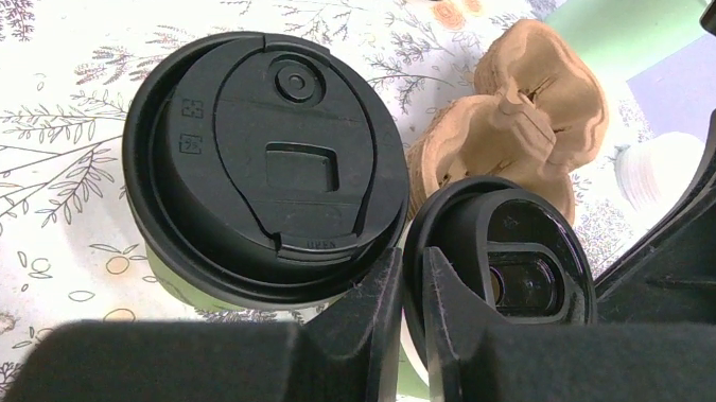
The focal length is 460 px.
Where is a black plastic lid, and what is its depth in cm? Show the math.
Position in the image: (266, 173)
Edge pixels: (127, 178), (404, 159)
Span in the image = sqrt((404 - 127)^2 + (178 - 159)^2) = 278 px
Physical span: about 7.8 cm
Depth = focal length * physical span / span in the image = 460 * 7.8 / 278 = 12.9 cm
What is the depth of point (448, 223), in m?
0.161
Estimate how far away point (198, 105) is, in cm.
11.7
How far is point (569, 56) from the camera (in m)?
0.351
